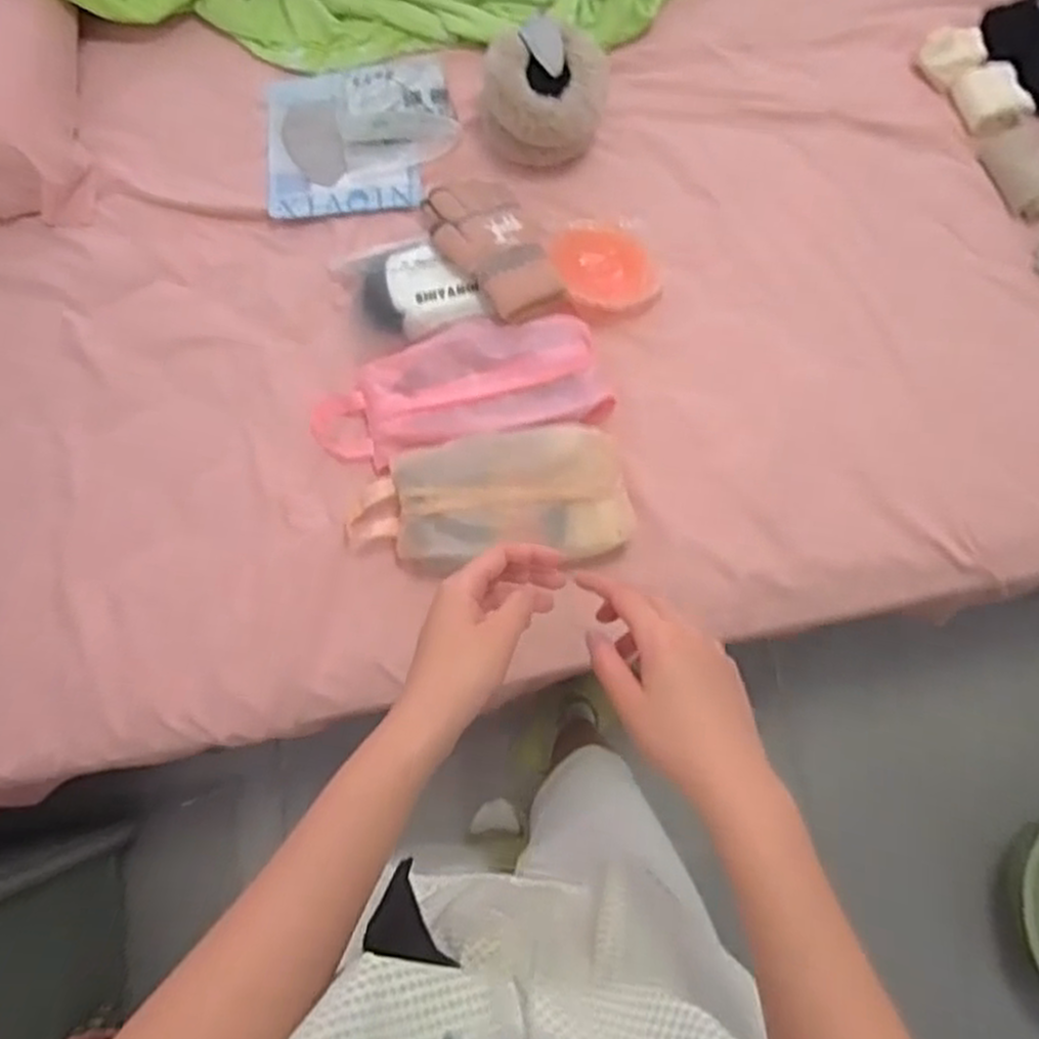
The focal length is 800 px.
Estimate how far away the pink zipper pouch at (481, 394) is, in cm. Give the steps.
Opposite edges: (312, 423), (594, 354)
Real size ≈ 30.4 cm
Size in the image = √((594 - 312)² + (423 - 354)²) = 290 px
Distance from the camera = focal length · real size / size in the image = 800 · 30.4 / 290 = 83.9 cm
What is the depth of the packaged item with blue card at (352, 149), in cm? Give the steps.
Opposite edges: (266, 131), (459, 131)
Real size ≈ 23.1 cm
Size in the image = 459 - 266 = 193 px
Distance from the camera = focal length · real size / size in the image = 800 · 23.1 / 193 = 95.8 cm
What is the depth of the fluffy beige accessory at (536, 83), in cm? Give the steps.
Opposite edges: (543, 15), (543, 170)
Real size ≈ 17.5 cm
Size in the image = 170 - 15 = 155 px
Distance from the camera = focal length · real size / size in the image = 800 · 17.5 / 155 = 90.3 cm
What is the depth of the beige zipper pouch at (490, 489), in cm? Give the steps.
Opposite edges: (346, 527), (634, 510)
Real size ≈ 28.2 cm
Size in the image = √((634 - 346)² + (527 - 510)²) = 289 px
Distance from the camera = focal length · real size / size in the image = 800 · 28.2 / 289 = 78.1 cm
